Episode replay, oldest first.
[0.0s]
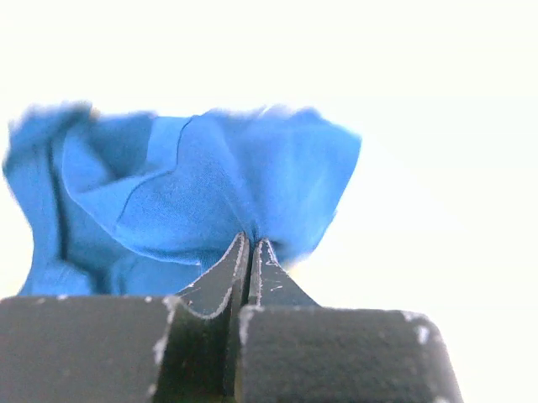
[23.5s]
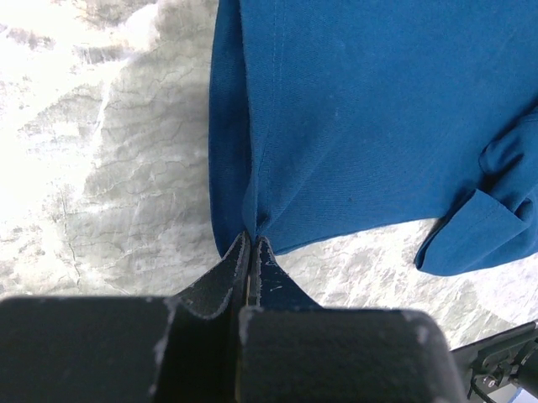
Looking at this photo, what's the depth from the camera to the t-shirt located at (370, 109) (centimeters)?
Roughly 20.1 cm from the viewpoint.
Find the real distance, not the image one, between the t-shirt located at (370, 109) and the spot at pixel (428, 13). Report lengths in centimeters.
roughly 6.5 cm
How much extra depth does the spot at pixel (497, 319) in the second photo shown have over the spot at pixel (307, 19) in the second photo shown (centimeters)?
Just about 21.1 cm.
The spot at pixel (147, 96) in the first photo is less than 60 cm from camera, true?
Yes.
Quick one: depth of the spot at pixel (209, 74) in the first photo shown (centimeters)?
The depth is 36.1 cm.
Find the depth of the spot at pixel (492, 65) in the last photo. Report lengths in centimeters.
It's about 23.2 cm away.
